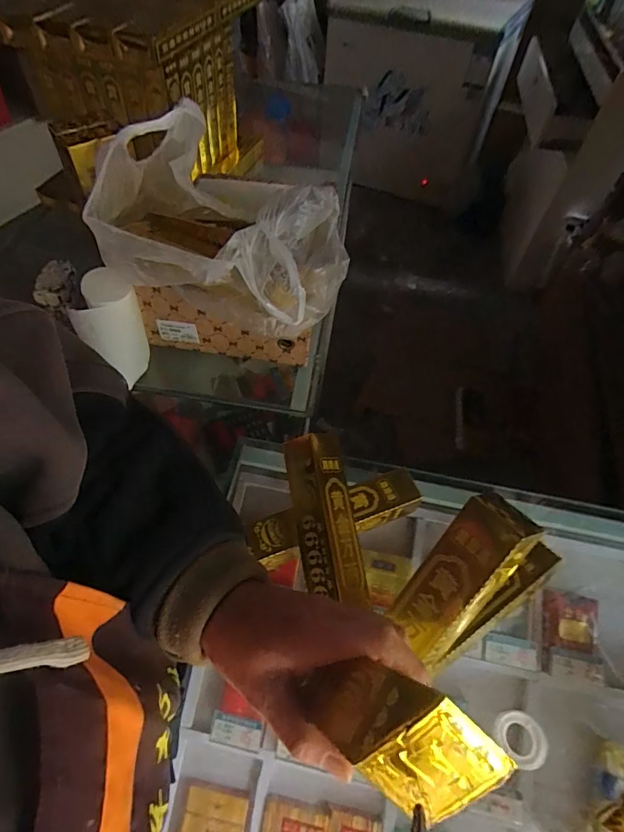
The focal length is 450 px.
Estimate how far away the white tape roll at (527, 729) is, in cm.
39.7
